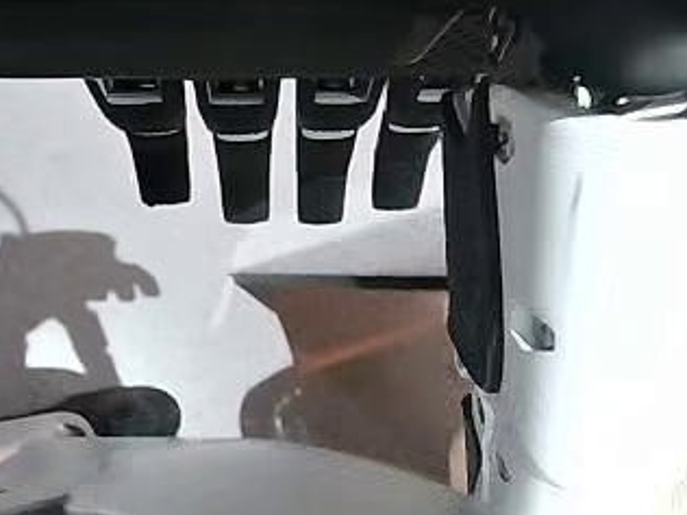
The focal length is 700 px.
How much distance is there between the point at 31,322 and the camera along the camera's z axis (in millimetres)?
563

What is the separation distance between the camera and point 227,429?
2.047 ft

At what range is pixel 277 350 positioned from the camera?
0.66m

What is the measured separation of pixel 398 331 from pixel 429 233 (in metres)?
0.11

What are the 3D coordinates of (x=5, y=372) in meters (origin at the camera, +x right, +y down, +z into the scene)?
(-0.272, 0.093, 0.549)

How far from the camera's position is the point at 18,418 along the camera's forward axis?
21.41 inches

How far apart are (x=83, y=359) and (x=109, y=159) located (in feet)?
0.58

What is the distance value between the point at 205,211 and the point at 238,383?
0.16m

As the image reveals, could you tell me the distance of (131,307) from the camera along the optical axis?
1.978 feet

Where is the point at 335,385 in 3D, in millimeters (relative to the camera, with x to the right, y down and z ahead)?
(-9, 122, 674)

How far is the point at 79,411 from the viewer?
0.57 m

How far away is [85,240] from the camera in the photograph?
1.948 ft

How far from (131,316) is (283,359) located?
14.6 cm

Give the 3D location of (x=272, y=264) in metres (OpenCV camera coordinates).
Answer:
(-0.069, 0.006, 0.669)

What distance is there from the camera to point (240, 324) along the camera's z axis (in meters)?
0.64

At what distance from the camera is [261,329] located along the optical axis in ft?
2.14
